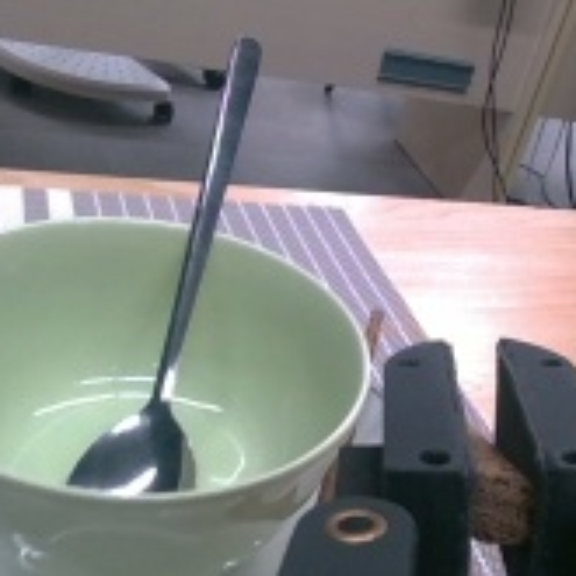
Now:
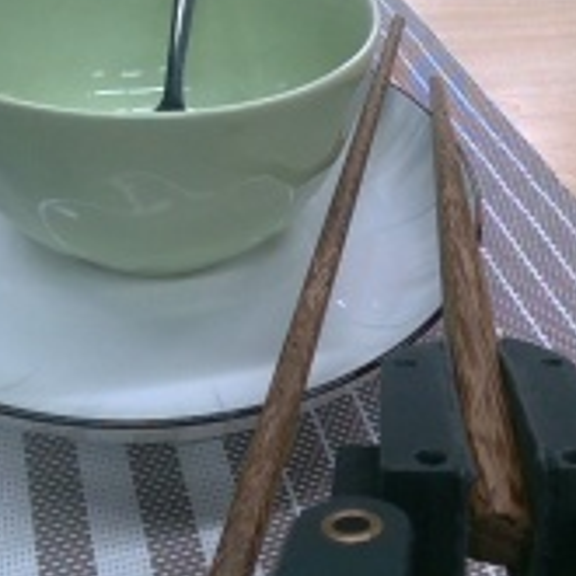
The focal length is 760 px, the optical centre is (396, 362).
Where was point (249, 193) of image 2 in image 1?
[229, 540]
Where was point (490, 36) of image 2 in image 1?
[456, 307]
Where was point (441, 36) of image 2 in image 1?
[411, 304]
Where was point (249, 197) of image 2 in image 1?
[228, 542]
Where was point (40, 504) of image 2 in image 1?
out of view
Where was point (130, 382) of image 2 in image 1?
out of view
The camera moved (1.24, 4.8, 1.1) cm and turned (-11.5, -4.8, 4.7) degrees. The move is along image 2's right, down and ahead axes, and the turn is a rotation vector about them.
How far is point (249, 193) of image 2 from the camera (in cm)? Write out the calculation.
Same point in image 1: (229, 540)
Lens distortion: small
Without the rotation = (229, 540) rotated by (11.5, 4.8, -4.7) degrees = (307, 393)
Parallax in y = 393 - 193 = 200 px
Pixels from centre = 393 - 362 = 31 px
Depth = (focal length · move down - pixels from centre · move ahead) / parallax = (760 · 4.8 - 31 · 1.1) / 200 = (3648 - 34.1) / 200 = 3613.9 / 200 = 18.1 cm
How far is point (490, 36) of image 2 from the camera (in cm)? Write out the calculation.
Same point in image 1: (456, 307)
Lens distortion: small
Without the rotation = (456, 307) rotated by (11.5, 4.8, -4.7) degrees = (513, 140)
Parallax in y = 140 - 36 = 104 px
Pixels from centre = 140 - 362 = -222 px
Depth = (focal length · move down - pixels from centre · move ahead) / parallax = (760 · 4.8 - (-222) · 1.1) / 104 = (3648 - (-244.2)) / 104 = 3892.2 / 104 = 37.4 cm
